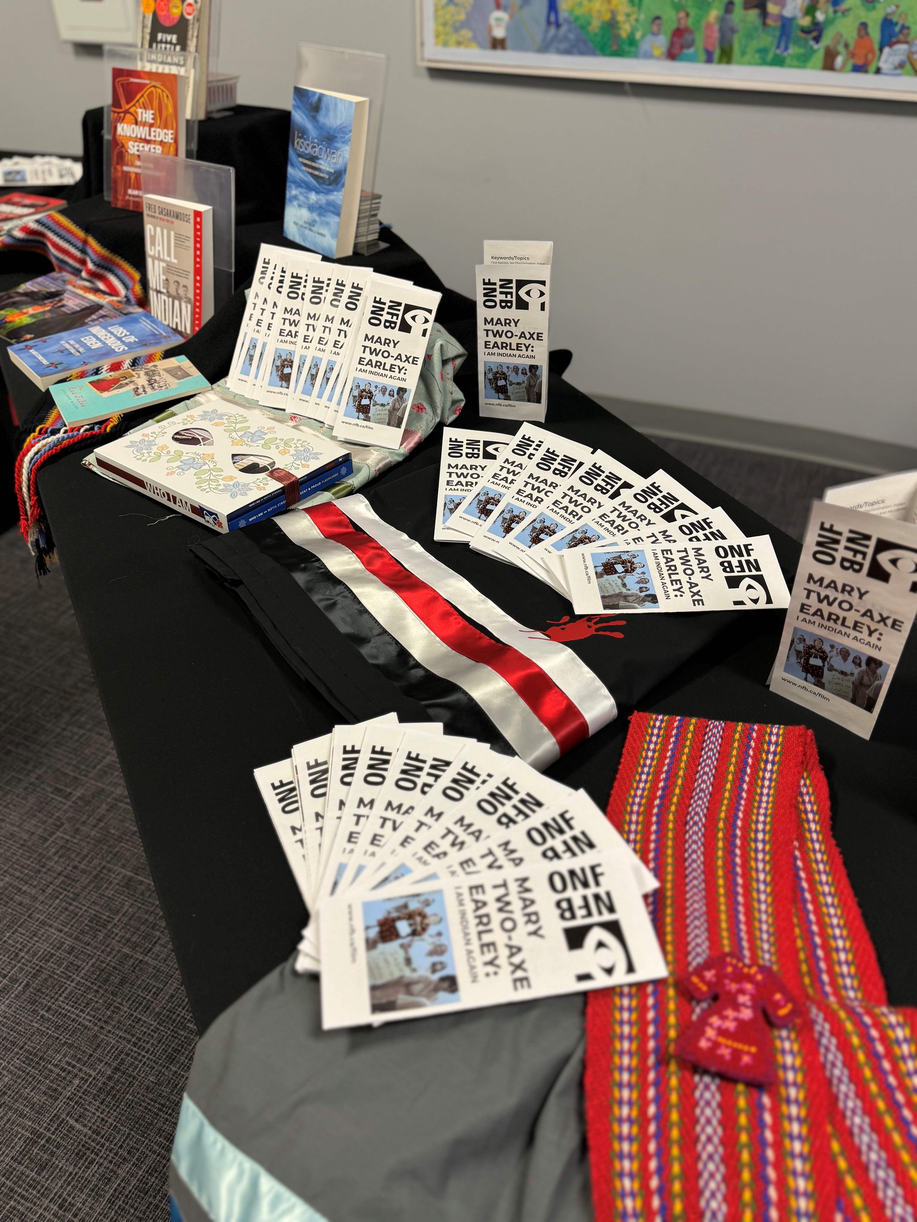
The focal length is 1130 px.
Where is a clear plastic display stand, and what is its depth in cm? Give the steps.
Position in the image: (360, 84)
Opposite edges: (338, 48), (381, 248)
Size in the image = √((381 − 338)² + (248 − 48)²) = 205 px
Physical size ≈ 25.1 cm
Distance from the camera = focal length × physical size ÷ size in the image = 1130 × 25.1 ÷ 205 = 138.4 cm
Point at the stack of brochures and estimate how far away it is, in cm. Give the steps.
Position in the image: (453, 875)
Opposite edges: (258, 787), (662, 956)
Size in the image = √((662 − 258)² + (956 − 787)²) = 438 px
Physical size ≈ 27.7 cm
Distance from the camera = focal length × physical size ÷ size in the image = 1130 × 27.7 ÷ 438 = 71.5 cm
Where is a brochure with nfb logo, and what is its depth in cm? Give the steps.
Position in the image: (486, 941)
Opposite edges: (324, 963), (647, 914)
Size in the image = √((647 − 324)² + (963 − 914)²) = 327 px
Physical size ≈ 19.8 cm
Distance from the camera = focal length × physical size ÷ size in the image = 1130 × 19.8 ÷ 327 = 68.4 cm
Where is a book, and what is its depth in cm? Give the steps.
Position in the image: (224, 463)
Opposite edges: (94, 456), (351, 468)
Size in the image = √((351 − 94)² + (468 − 456)²) = 257 px
Physical size ≈ 26.1 cm
Distance from the camera = focal length × physical size ÷ size in the image = 1130 × 26.1 ÷ 257 = 114.8 cm
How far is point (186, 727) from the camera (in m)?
0.880
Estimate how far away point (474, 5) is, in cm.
195.6
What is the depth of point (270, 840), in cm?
79.1
